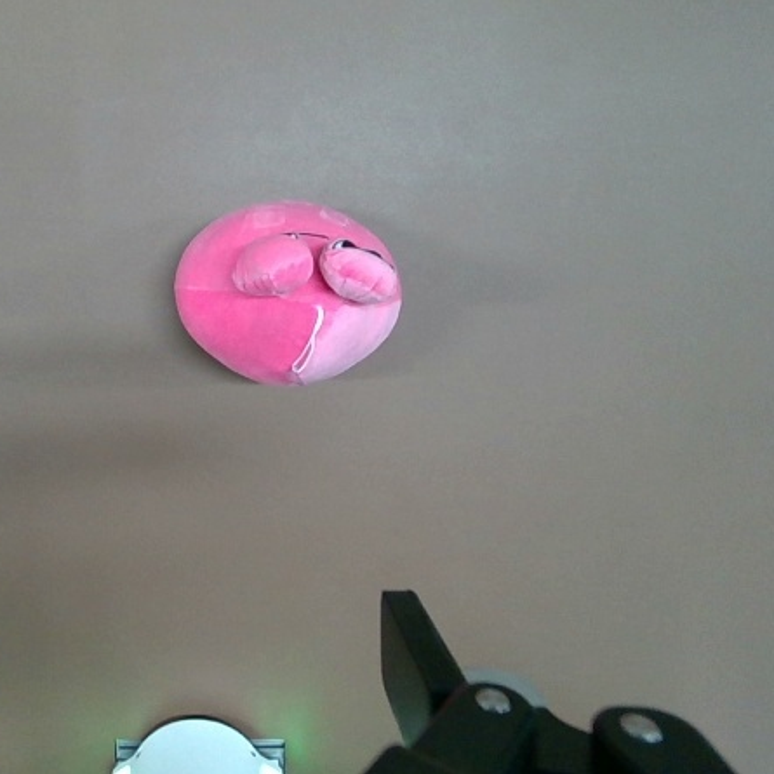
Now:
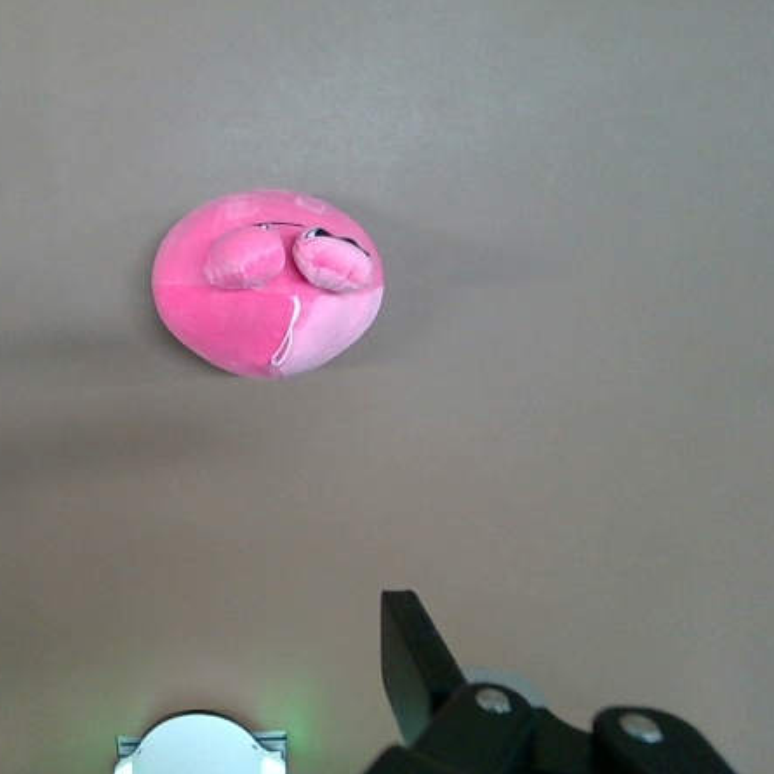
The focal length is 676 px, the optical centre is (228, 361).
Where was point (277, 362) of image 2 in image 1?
[297, 369]
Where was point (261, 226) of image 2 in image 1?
[290, 236]
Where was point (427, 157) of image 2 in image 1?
[445, 176]
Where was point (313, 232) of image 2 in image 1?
[340, 243]
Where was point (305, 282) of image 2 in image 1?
[329, 292]
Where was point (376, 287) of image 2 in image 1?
[396, 300]
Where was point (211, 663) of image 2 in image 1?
[213, 668]
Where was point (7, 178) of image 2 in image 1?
[35, 180]
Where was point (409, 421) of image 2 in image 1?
[419, 434]
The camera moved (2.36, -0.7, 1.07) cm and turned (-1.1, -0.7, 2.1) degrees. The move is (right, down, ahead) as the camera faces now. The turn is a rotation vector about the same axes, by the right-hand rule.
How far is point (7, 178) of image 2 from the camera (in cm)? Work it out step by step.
Same point in image 1: (35, 180)
Lens distortion: small
Corrected for the turn = (35, 180) rotated by (1.1, 0.7, -2.1) degrees = (36, 174)
Shift in x = 36 - 7 = 29 px
Pixels from centre = 36 - 228 = -192 px
Depth = (focal length · move right - pixels from centre · move ahead) / shift = (676 · 2.36 - (-192) · 1.07) / 29 = (1595.36 - (-205.44)) / 29 = 1800.8 / 29 = 62.1 cm
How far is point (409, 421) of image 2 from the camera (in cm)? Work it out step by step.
Same point in image 1: (419, 434)
Lens distortion: small
Corrected for the turn = (419, 434) rotated by (1.1, 0.7, -2.1) degrees = (430, 414)
Shift in x = 430 - 409 = 21 px
Pixels from centre = 430 - 228 = 202 px
Depth = (focal length · move right - pixels from centre · move ahead) / shift = (676 · 2.36 - 202 · 1.07) / 21 = (1595.36 - 216.14) / 21 = 1379.22 / 21 = 65.7 cm
